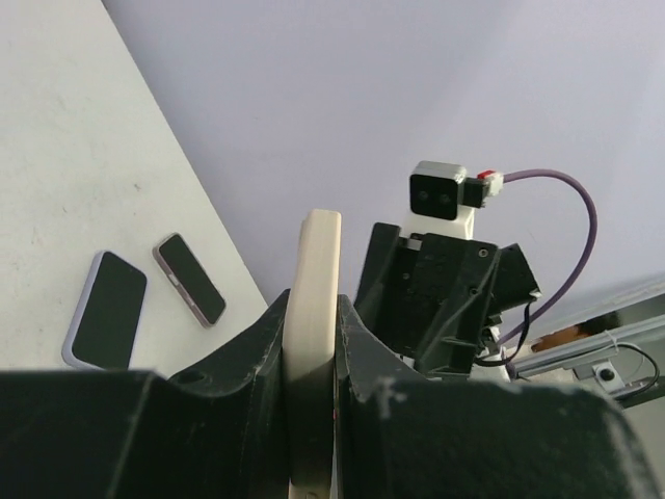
[INFO] the surface at <101, 357> depth estimate: 43.3 centimeters
[INFO] camera range to the surface at <100, 114>: 59.5 centimeters
[INFO] nearer to lens (the surface at <522, 371> / the surface at <390, 445>): the surface at <390, 445>
[INFO] depth to the surface at <244, 159>: 81.3 centimeters
[INFO] the surface at <637, 63> camera range: 71.1 centimeters
